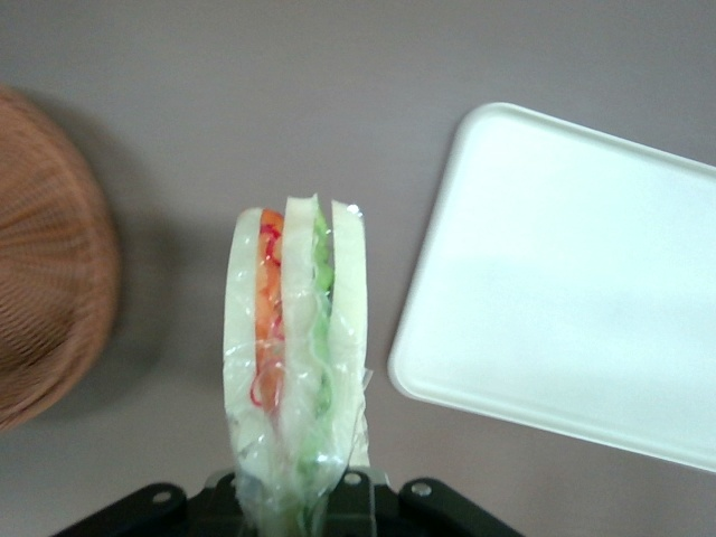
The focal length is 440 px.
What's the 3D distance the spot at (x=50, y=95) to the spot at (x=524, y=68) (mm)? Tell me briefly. Straight-line distance, the spot at (x=50, y=95) to the spot at (x=524, y=68): 392mm.
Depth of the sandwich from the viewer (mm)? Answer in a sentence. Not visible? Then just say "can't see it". Along the camera's viewing axis, the sandwich is 111mm out.
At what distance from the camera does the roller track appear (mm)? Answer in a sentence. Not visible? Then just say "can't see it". can't see it
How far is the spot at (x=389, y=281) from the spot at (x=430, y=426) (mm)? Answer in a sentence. The spot at (x=430, y=426) lies at a distance from the spot at (x=389, y=281) of about 142mm.
